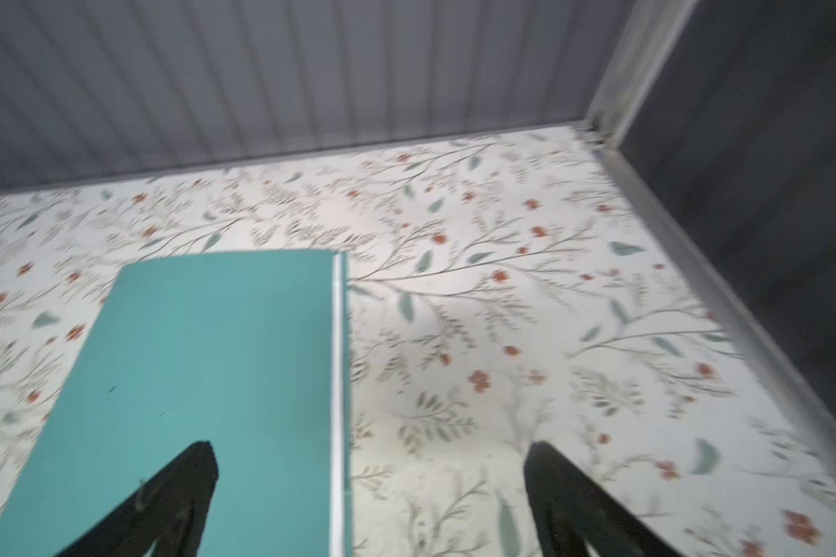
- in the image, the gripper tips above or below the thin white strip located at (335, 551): Above.
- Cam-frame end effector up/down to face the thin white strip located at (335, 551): Down.
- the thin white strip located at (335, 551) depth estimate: 8.3 inches.
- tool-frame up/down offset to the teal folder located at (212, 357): Down by 4.2 inches.
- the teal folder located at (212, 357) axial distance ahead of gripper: 6.8 inches.
